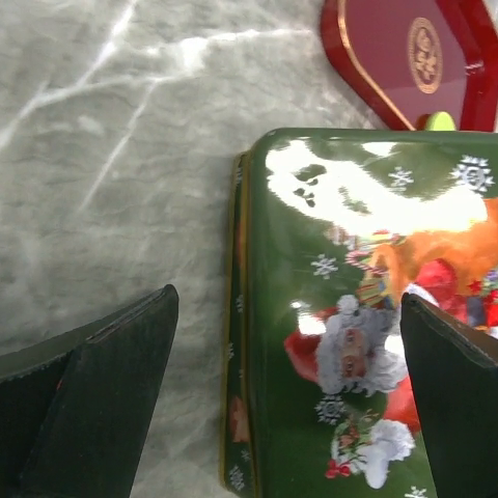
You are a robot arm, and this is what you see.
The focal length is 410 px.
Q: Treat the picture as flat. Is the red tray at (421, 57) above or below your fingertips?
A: above
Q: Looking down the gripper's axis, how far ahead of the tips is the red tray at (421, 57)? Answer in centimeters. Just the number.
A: 23.2
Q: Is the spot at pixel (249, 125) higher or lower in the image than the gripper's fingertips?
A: higher
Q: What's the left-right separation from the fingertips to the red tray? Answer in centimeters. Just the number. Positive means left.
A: -9.3
